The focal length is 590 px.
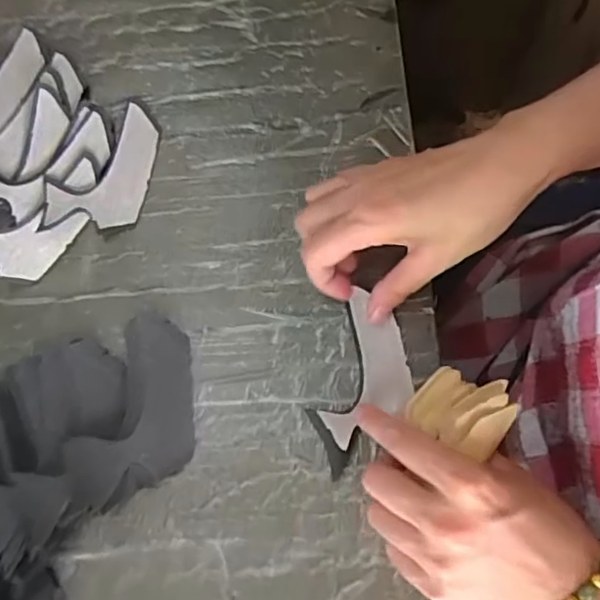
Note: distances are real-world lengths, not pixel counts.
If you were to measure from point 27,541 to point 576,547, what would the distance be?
29.2 cm

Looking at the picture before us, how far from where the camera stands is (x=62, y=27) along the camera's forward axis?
0.438m

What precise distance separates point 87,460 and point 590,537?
279 mm

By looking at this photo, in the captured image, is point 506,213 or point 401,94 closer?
point 506,213

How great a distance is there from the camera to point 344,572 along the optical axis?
34.3cm

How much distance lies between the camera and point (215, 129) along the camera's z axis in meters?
0.411

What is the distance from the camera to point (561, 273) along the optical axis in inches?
16.19

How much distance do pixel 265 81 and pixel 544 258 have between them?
9.32 inches

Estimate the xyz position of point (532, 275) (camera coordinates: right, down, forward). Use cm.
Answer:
(16.4, -1.8, 41.8)

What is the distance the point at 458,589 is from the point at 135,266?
269 mm

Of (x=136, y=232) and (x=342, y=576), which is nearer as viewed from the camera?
(x=342, y=576)

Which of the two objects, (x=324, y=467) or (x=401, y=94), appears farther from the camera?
(x=401, y=94)

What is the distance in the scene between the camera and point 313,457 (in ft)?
1.182

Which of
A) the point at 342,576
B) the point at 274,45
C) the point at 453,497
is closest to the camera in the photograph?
the point at 453,497

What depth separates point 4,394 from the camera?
1.204ft

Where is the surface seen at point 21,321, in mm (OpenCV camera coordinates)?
(-182, 14, 390)

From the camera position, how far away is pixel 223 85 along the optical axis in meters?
0.417

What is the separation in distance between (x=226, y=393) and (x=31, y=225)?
0.545 ft

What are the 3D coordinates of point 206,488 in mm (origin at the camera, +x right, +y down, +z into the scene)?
(-56, 114, 359)

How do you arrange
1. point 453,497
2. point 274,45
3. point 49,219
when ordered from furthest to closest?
point 274,45, point 49,219, point 453,497

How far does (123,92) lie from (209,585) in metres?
0.332

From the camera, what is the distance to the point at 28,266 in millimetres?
391

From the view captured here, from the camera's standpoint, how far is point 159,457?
357 millimetres
